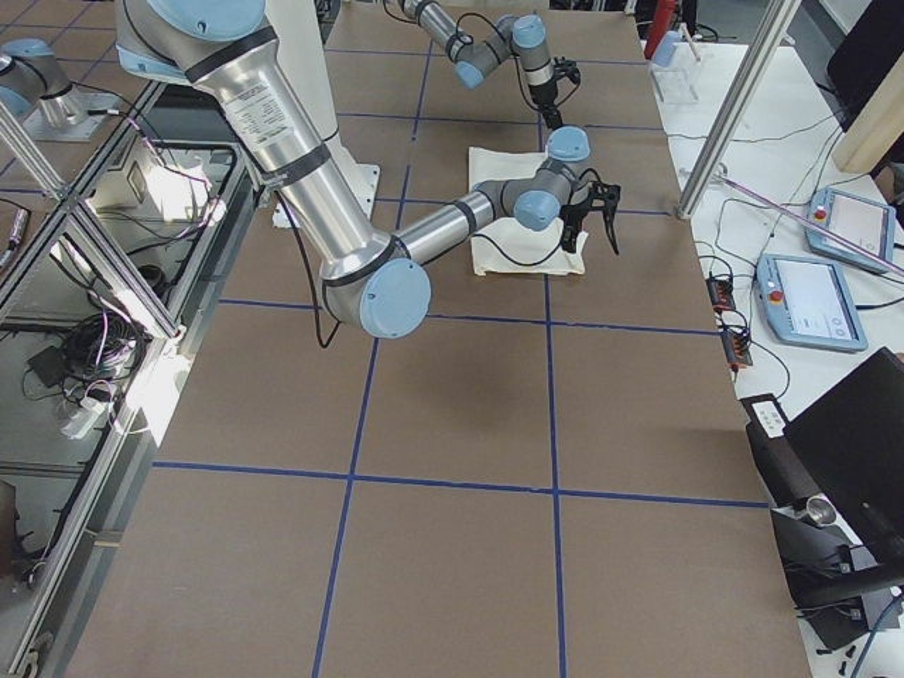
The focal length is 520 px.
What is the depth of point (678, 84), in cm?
197.6
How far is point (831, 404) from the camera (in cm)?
89.8
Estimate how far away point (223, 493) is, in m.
1.002
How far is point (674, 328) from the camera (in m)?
1.225
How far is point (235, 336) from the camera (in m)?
1.203
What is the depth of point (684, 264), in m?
1.343
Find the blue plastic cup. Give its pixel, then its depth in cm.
(663, 55), 196.9 cm
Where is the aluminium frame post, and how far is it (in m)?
(774, 23), 1.013 m
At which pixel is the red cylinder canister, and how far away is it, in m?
(661, 20), 2.006 m
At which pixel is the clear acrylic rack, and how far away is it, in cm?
(678, 82), 197.5 cm
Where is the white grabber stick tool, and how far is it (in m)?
(721, 173), 1.666 m
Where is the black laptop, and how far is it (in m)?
(848, 448), 0.878 m
